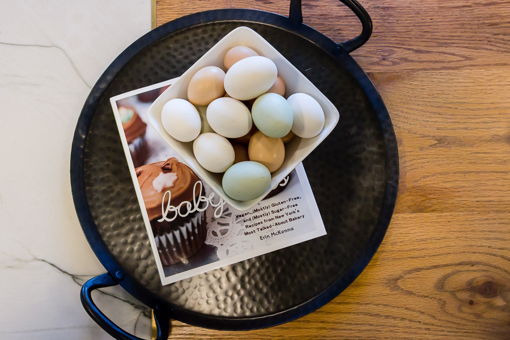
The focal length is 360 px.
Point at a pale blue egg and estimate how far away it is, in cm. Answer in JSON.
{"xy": [246, 180], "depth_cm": 36.8}
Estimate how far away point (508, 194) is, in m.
0.552
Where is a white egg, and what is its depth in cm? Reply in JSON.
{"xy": [250, 77], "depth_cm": 36.6}
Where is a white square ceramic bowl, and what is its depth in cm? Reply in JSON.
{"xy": [292, 88], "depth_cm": 40.8}
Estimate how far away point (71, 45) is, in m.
0.575
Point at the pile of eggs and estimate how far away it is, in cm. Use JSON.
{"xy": [241, 120], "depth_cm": 38.0}
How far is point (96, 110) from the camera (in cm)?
50.5
